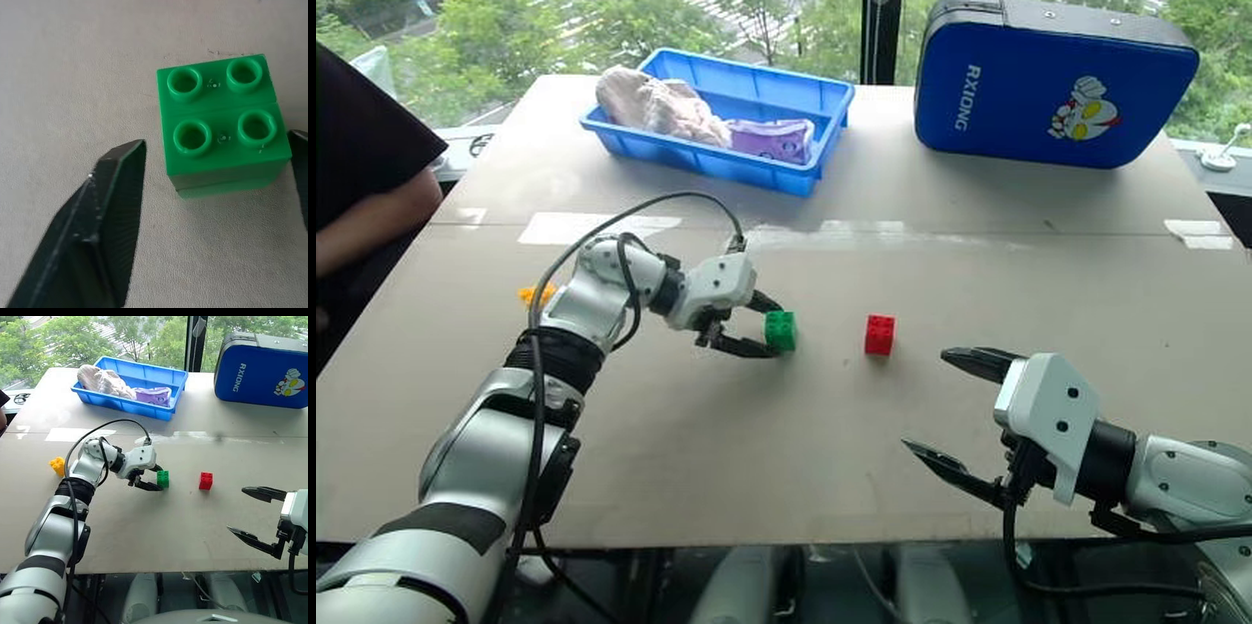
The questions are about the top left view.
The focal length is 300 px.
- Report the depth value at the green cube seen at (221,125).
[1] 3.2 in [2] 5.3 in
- 1
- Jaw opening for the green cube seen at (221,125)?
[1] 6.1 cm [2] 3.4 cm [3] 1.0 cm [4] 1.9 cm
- 2
